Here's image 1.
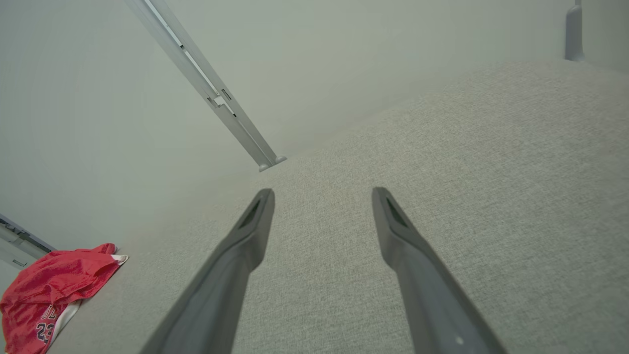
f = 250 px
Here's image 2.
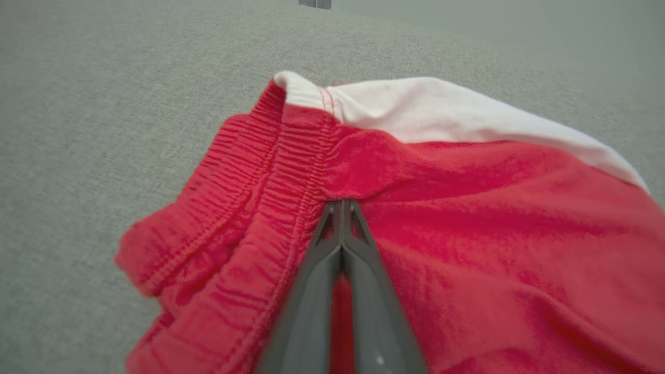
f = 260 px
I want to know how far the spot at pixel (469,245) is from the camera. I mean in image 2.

About 10.5 centimeters.

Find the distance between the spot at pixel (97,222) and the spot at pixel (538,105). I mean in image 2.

About 25.7 centimeters.

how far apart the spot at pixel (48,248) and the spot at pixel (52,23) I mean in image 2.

About 24.5 centimeters.

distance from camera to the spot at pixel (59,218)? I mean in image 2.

About 10.9 centimeters.

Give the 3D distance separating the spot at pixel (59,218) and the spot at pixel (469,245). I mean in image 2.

About 17.8 centimeters.

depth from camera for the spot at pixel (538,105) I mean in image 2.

About 16.8 centimeters.

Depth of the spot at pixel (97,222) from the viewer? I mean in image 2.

About 10.8 centimeters.

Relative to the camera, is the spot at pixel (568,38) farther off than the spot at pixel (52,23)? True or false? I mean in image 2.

True.

